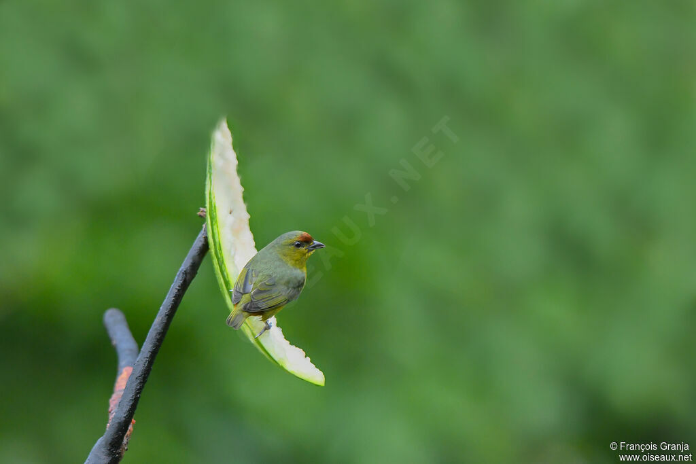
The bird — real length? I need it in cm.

~10.0 cm.

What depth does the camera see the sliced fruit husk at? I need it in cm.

~88.0 cm.

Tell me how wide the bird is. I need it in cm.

~5.1 cm.

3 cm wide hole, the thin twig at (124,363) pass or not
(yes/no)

Yes.

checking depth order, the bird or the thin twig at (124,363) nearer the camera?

The bird.

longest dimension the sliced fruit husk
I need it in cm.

~21.6 cm.

